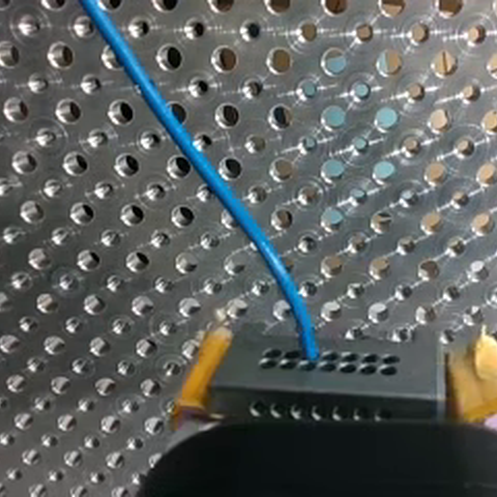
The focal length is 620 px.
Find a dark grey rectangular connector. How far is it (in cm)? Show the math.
Location: (371, 379)
Opposite edges: (216, 376), (444, 376)
Apparent size = 444 - 216 = 228 px
Real size ≈ 4.1 cm
Depth = focal length * real size / apparent size = 620 * 4.1 / 228 = 11.1 cm
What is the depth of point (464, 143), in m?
0.242
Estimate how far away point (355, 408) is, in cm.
10.8
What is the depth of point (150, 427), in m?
0.291
